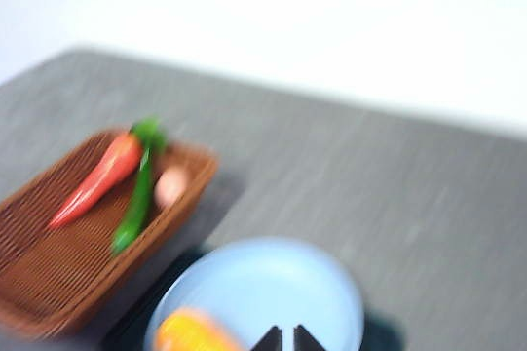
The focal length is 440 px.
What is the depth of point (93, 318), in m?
0.458
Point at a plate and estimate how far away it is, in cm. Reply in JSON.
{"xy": [254, 285], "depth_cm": 48.0}
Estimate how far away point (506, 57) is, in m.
0.621
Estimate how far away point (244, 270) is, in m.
0.490
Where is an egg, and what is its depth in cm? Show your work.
Position in the image: (172, 182)
Edges: (155, 200), (185, 171)
Apparent span = √((185 - 155)² + (200 - 171)²) = 42 px
True span ≈ 5.2 cm
Depth = focal length × true span / apparent span = 440 × 5.2 / 42 = 54.5 cm
